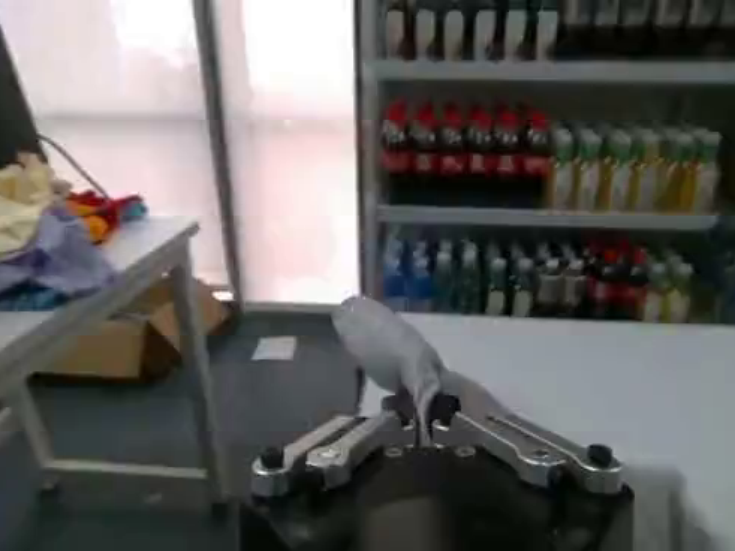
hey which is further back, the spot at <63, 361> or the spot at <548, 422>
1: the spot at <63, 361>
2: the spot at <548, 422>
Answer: 1: the spot at <63, 361>
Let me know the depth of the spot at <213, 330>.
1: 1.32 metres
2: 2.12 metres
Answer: 2: 2.12 metres
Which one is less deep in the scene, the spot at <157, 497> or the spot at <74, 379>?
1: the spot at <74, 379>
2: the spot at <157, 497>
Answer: 2: the spot at <157, 497>
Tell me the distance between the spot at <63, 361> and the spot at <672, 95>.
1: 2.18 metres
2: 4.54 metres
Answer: 1: 2.18 metres
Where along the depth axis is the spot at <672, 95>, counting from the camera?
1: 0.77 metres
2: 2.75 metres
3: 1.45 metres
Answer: 3: 1.45 metres
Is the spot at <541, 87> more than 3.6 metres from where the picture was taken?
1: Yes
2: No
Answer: 2: No
